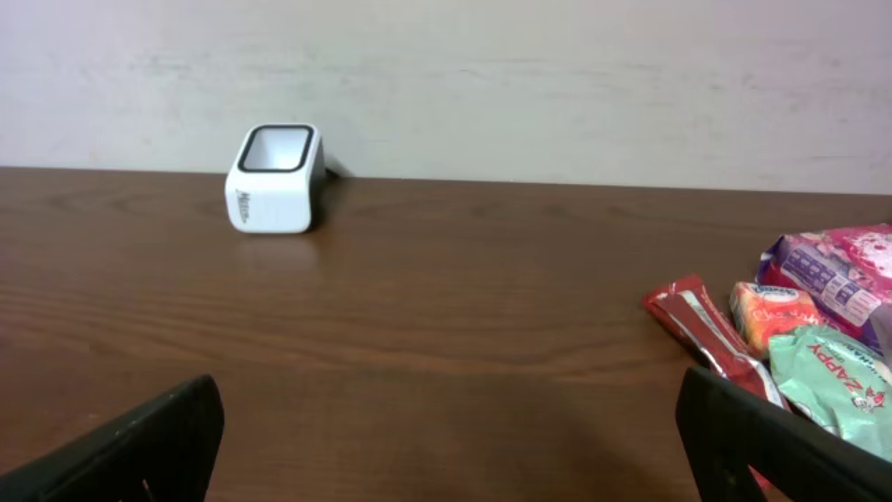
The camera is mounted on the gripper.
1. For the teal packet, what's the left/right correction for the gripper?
Something like 23.0 centimeters to the right.
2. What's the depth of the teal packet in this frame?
About 26.6 centimeters.
